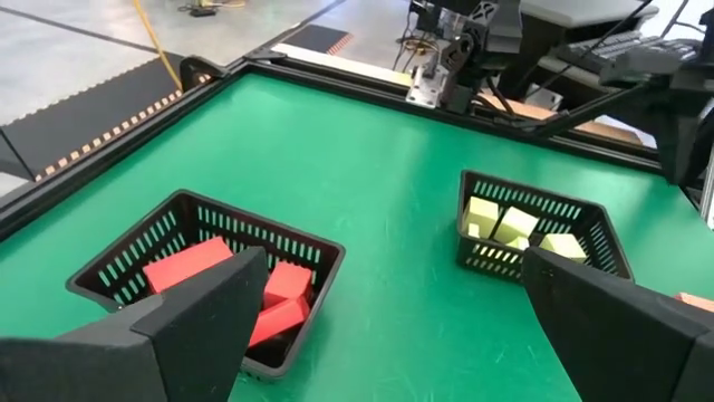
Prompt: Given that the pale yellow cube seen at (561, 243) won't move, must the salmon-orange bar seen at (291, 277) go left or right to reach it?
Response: right

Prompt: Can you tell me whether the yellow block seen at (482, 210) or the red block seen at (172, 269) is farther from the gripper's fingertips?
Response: the yellow block

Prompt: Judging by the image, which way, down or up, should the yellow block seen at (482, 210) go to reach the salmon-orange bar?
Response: down

